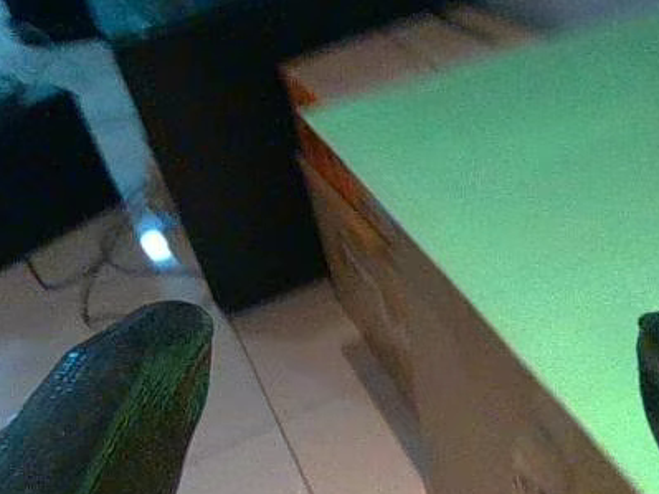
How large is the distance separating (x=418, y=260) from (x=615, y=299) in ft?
0.41

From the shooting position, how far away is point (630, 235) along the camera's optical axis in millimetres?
399

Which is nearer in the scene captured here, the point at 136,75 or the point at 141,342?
the point at 141,342

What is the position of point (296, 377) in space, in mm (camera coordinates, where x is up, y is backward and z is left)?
(-199, -1002, 48)

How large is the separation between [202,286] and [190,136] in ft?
1.18

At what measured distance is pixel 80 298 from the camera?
1251 millimetres

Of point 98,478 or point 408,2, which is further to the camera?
point 408,2

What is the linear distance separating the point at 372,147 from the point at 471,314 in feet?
0.63

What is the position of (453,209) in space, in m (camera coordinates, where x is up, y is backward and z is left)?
(0.024, -0.448, -0.084)

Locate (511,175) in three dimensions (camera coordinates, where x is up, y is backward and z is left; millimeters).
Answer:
(49, -468, -129)

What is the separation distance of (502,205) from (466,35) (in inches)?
20.05

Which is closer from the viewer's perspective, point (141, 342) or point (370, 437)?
point (141, 342)

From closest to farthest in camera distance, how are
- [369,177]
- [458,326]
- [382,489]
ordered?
[458,326]
[369,177]
[382,489]

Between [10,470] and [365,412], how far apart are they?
89.9cm

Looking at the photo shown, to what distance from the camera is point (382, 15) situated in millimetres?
936

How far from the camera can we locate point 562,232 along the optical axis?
1.352 ft

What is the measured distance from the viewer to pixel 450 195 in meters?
0.46

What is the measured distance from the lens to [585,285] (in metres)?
0.37

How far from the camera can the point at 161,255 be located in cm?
129.9

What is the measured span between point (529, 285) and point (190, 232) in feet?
2.28

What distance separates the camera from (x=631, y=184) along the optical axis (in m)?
0.44

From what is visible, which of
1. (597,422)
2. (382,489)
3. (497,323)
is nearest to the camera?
(597,422)

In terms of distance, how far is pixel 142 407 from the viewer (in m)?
0.07
